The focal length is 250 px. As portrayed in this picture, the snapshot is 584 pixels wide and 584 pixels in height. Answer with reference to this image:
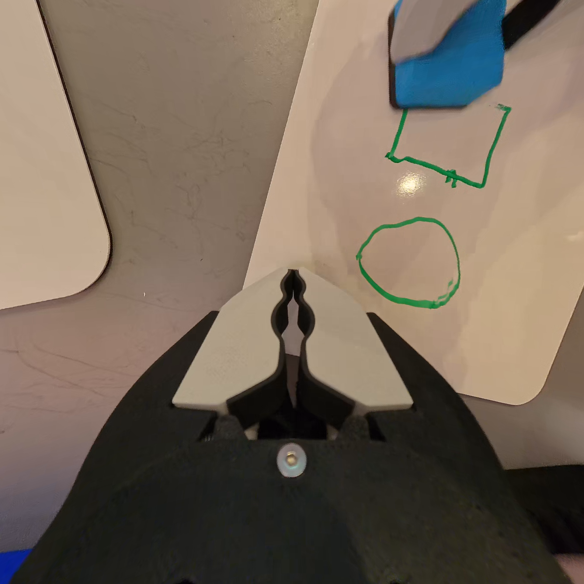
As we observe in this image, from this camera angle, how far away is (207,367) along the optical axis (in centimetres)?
7.3

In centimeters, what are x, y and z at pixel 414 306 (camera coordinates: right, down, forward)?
(8.0, 0.9, 16.0)

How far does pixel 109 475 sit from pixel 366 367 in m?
0.065

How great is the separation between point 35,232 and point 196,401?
13.5 cm

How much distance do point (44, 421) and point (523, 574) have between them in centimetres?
20.6

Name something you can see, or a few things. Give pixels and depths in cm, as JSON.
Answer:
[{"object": "grey worktop", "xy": [177, 158], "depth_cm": 13.1}, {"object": "green square", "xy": [442, 148], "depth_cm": 14.8}, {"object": "green circle", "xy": [407, 262], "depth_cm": 15.5}, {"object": "whiteboard", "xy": [347, 158], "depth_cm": 14.2}]

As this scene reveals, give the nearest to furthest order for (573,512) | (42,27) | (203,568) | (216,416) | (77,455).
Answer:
(203,568) < (216,416) < (42,27) < (77,455) < (573,512)

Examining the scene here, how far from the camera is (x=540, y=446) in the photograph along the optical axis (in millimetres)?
190

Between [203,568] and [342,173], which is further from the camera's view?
[342,173]

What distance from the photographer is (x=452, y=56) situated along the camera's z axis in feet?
0.389

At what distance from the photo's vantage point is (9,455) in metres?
0.140

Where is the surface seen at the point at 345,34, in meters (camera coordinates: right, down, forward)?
(0.029, -0.139, 0.133)

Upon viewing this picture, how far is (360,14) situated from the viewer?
5.20 inches

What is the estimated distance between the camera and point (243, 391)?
6.6 cm

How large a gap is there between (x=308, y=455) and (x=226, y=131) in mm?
151

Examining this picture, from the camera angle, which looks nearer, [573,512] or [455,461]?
[455,461]

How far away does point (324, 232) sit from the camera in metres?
0.146

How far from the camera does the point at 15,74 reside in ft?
0.375
